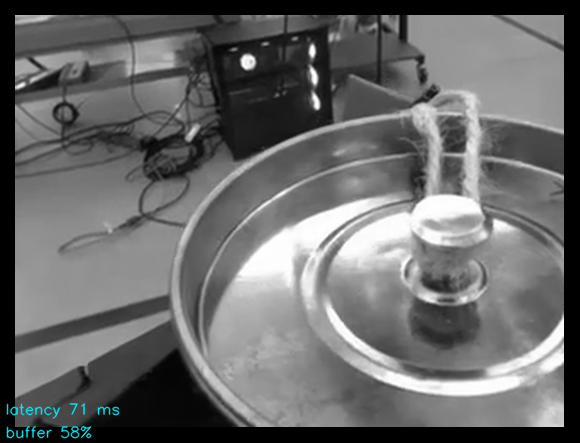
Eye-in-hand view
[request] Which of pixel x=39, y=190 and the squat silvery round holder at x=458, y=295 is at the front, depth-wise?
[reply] the squat silvery round holder at x=458, y=295
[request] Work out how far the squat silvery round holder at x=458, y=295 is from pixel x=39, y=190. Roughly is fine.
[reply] Close to 8 ft.
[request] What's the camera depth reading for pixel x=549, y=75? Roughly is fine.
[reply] Pixel x=549, y=75 sits about 9 ft away.
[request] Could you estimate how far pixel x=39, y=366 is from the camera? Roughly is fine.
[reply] 5 ft.
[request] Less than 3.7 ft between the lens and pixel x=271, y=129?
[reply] No
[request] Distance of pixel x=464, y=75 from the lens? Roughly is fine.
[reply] I'd say 9 ft.
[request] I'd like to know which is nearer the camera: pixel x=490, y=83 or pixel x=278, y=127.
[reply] pixel x=278, y=127
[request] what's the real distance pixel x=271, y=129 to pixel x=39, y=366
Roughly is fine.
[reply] That's roughly 4 ft.
